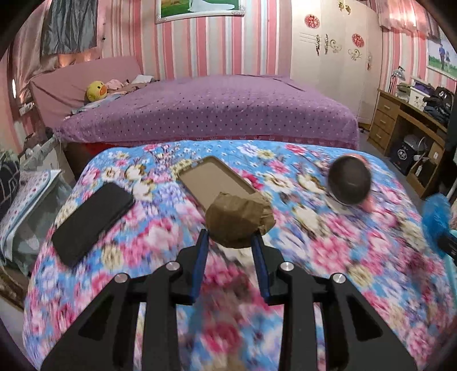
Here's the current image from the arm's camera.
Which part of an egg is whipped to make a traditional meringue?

The egg white.

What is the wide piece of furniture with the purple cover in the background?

A bed.

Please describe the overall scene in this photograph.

The photograph shows a room with a flower-patterned surface in the foreground, on which a few dark and brown objects rest. A black gripper reaches in from the bottom and holds a crumpled brown item. Behind it are a purple-covered piece of furniture, pale cupboards and pinkish curtains.

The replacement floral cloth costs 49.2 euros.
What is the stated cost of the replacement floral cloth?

The stated cost is 49.2 euros.

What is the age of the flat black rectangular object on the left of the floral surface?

Its age cannot be determined from the photograph.

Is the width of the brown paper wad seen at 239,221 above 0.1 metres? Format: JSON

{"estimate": false}

